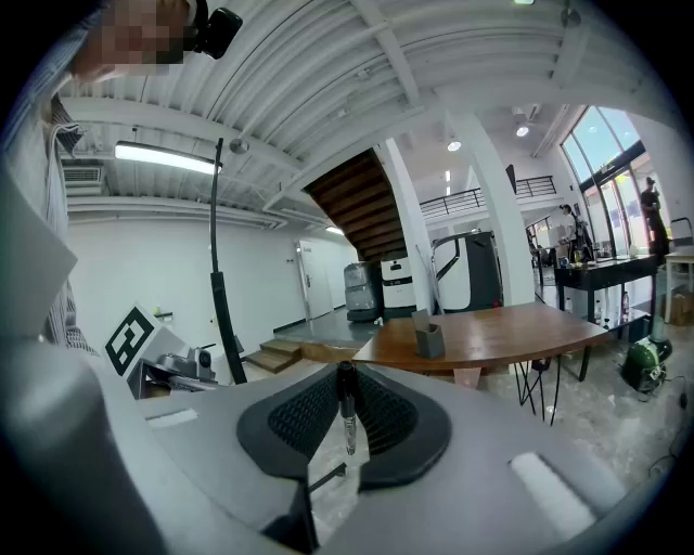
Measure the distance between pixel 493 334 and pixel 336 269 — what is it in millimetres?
4468

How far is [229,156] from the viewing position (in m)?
1.478

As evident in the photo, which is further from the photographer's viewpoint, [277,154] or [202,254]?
[202,254]

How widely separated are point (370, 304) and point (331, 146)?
2.373 m

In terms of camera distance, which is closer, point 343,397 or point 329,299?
point 343,397

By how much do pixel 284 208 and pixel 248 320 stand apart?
2136mm

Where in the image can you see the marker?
(347, 420)

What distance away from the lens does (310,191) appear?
2452mm

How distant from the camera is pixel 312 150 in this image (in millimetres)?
1792

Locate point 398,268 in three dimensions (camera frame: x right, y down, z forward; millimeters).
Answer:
(736, -171, 2292)

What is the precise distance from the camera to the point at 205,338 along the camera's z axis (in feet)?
6.700

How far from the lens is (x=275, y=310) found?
3170 mm

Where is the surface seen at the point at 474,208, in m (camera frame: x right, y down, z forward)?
(4.420, -2.492, 4.601)

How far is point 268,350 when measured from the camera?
2.550m

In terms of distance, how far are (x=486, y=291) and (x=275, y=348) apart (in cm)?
291.4

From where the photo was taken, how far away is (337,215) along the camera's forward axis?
288.5cm

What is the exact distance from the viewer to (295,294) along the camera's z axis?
11.927ft

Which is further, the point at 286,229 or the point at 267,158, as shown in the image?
the point at 286,229
